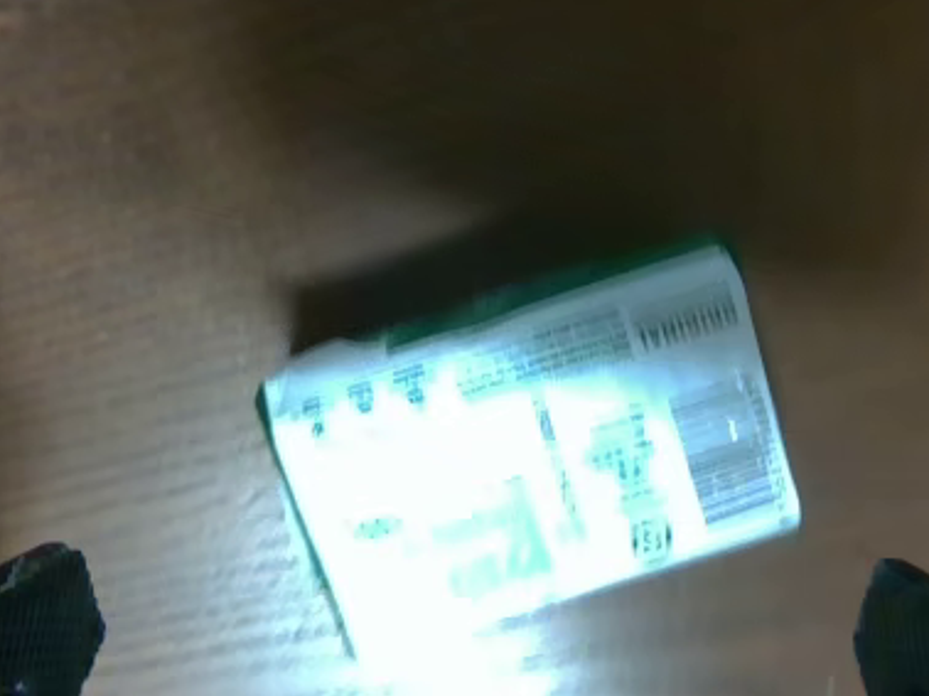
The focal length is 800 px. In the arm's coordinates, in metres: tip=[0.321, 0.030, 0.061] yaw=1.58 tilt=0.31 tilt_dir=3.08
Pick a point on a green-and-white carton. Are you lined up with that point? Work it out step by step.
Green-and-white carton: at (529, 446)
Going straight down, the gripper lands at: (459, 495)
Gap right in the picture: about 0.012 m
Gap up in the picture: about 0.009 m
Picture right, in the arm's axes = (cos(yaw), sin(yaw)) = (cos(1.58), sin(1.58)) = (-0.009, 1.000)
Picture up, in the arm's axes = (-sin(yaw), cos(yaw)) = (-1.000, -0.009)
Move = gap right * picture right + gap up * picture up = 0.012 * (-0.009, 1.000) + 0.009 * (-1.000, -0.009) = (-0.009, 0.012) m
Target = tip + move = (0.321, 0.030) + (-0.009, 0.012) = (0.312, 0.042) m
Length of the move = sqrt((-0.009)^2 + 0.012^2) = 0.015 m
Lined up (within 0.02 m)? 0.015 < 0.02, so yes
